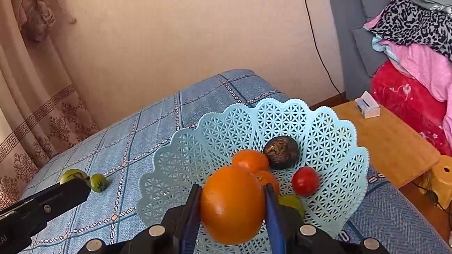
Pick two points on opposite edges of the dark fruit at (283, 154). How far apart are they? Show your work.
Physical size ≈ 3.8 cm
Endpoints: (274, 137), (290, 166)
Size in the image = sqrt((290 - 274)^2 + (166 - 137)^2) = 33 px
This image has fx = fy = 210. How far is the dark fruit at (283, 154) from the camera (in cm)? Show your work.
Distance from the camera = focal length * physical size / size in the image = 210 * 3.8 / 33 = 24.2 cm
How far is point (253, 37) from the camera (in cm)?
119.8
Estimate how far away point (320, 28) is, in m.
1.24
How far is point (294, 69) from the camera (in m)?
1.36
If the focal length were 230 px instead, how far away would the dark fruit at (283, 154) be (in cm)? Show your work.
Distance from the camera = focal length * physical size / size in the image = 230 * 3.8 / 33 = 26.5 cm
